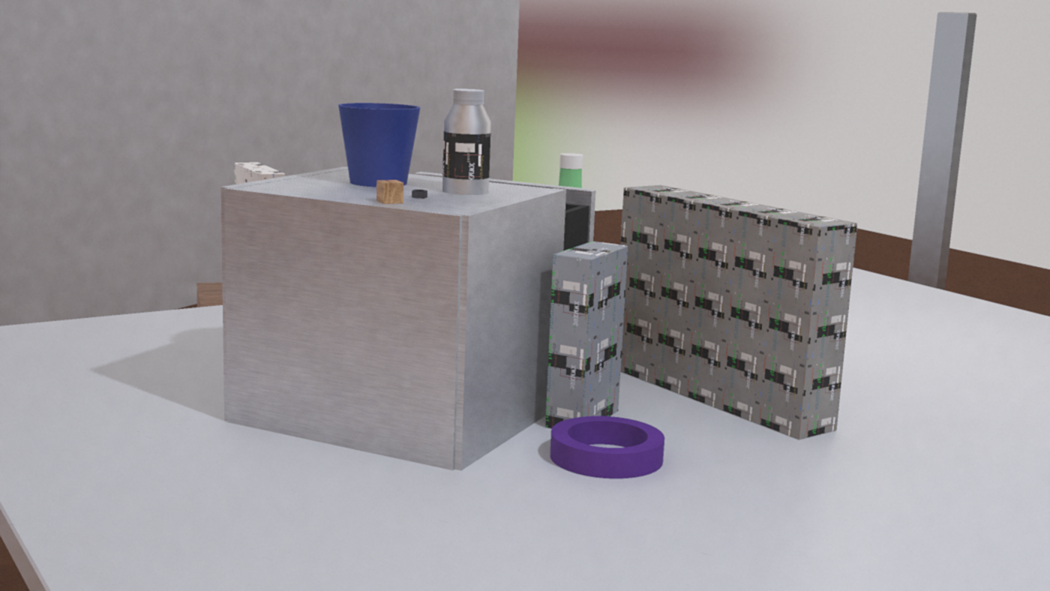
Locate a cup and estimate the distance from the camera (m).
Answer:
(378, 141), 1.207 m

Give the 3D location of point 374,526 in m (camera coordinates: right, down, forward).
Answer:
(-0.121, 0.186, 0.995)

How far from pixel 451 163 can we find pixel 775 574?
1.633 feet

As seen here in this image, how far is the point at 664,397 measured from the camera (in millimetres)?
1367

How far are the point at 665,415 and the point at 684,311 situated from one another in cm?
12.6

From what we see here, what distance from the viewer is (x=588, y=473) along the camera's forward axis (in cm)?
112.1

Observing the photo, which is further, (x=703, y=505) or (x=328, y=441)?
(x=328, y=441)

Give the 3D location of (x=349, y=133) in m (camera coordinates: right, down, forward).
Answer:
(-0.172, -0.160, 1.215)

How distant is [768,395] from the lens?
1270 millimetres

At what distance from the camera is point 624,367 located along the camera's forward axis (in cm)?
145.0

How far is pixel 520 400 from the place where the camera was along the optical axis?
1.22 metres

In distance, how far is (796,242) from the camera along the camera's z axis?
1218 millimetres

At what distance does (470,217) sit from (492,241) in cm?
5.2

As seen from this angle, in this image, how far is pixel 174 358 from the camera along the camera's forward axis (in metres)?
1.44

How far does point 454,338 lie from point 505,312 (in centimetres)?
8.5

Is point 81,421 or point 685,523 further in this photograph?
point 81,421

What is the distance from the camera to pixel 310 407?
1179 millimetres

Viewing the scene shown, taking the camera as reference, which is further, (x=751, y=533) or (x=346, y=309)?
(x=346, y=309)
